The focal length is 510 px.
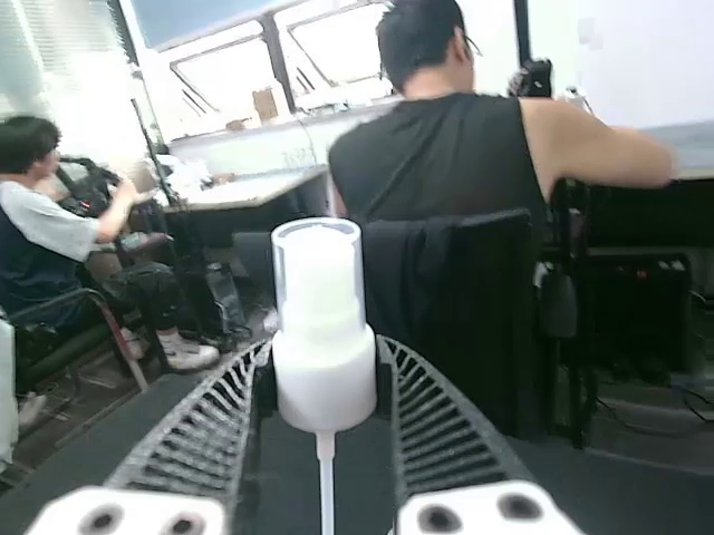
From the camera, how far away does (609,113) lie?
6.144 feet

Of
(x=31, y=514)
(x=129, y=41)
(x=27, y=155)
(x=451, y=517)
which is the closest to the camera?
(x=451, y=517)

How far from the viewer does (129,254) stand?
7.194 ft

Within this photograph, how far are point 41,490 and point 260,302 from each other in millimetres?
2135

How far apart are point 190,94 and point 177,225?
0.991 meters

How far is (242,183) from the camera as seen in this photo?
252.9 cm

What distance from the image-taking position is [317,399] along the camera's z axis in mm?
119

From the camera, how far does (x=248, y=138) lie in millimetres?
2766

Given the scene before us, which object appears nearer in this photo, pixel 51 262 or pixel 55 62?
pixel 51 262

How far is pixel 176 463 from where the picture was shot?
86mm

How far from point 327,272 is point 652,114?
2081 mm

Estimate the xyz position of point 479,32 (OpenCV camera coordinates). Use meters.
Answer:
(0.493, -0.872, 1.927)

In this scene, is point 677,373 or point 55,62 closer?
point 677,373

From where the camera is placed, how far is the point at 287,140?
266.5 cm

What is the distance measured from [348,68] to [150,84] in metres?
1.311

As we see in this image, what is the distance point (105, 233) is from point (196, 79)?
1.377m

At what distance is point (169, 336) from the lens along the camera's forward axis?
221.9 centimetres

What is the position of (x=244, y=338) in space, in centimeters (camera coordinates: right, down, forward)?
(-49.5, 36.2, 238.7)

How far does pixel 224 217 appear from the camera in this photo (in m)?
2.577

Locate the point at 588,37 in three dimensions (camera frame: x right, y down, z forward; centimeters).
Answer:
(85.4, -80.3, 181.1)

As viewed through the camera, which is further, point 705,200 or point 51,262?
point 51,262

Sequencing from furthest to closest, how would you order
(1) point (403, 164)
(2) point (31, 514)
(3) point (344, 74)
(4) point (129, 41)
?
(4) point (129, 41) > (3) point (344, 74) > (1) point (403, 164) > (2) point (31, 514)
